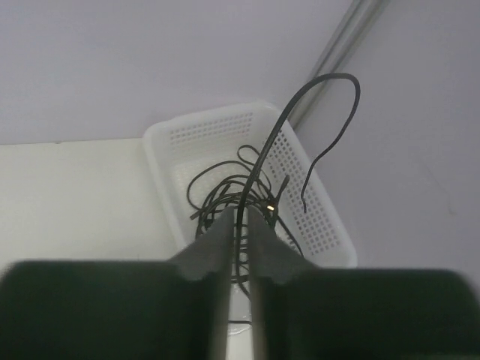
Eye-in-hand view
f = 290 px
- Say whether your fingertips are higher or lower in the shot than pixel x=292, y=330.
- The fingertips are higher in the shot.
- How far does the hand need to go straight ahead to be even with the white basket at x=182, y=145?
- It's 328 mm.
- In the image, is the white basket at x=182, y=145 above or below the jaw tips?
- The white basket at x=182, y=145 appears above the jaw tips in the image.
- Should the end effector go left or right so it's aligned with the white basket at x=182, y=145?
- Left.
